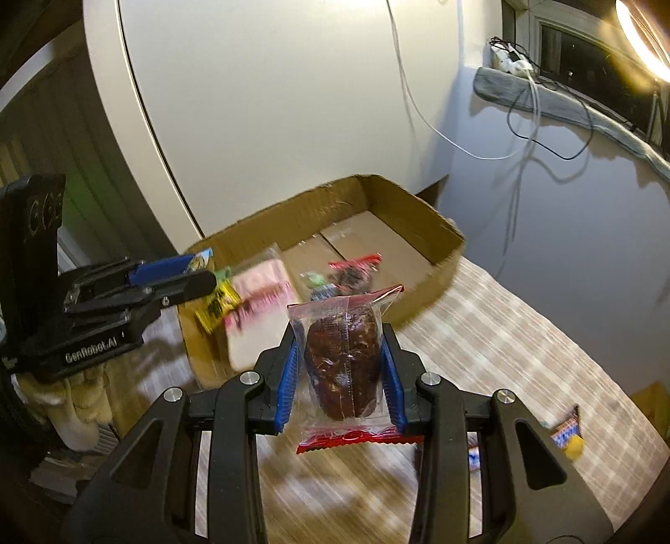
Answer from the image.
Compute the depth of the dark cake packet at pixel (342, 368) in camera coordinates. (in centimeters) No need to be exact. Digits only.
10

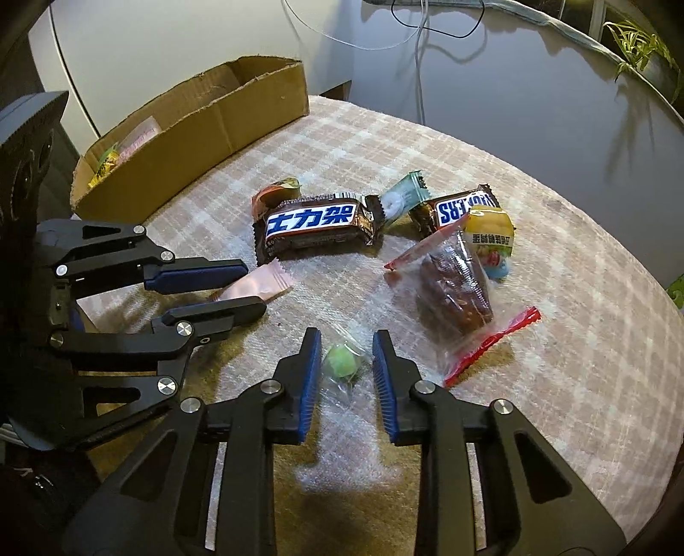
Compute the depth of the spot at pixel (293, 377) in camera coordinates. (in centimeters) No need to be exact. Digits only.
9

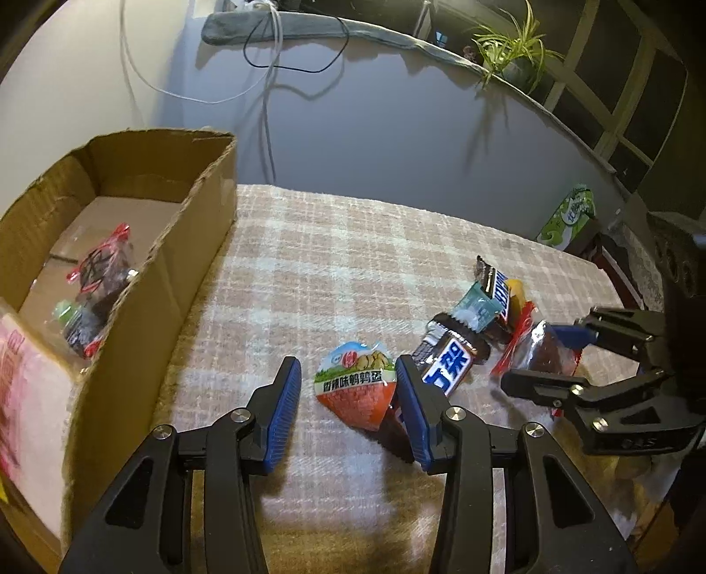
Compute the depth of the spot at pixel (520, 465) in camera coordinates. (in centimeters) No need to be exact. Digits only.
6

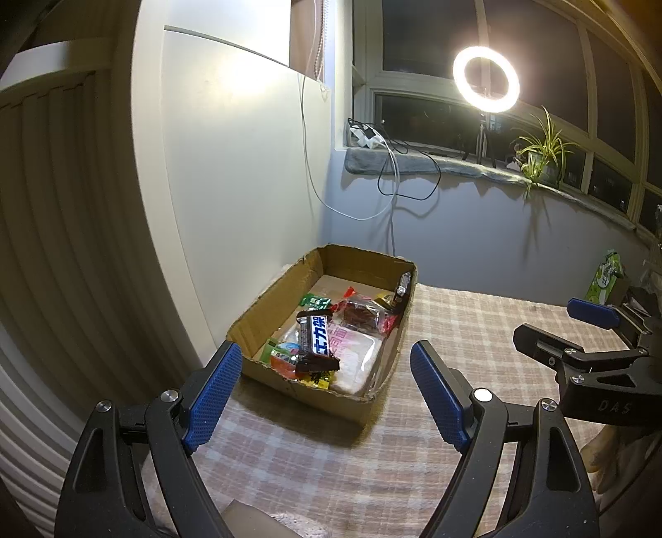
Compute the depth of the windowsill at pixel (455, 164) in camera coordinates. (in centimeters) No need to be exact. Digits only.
64

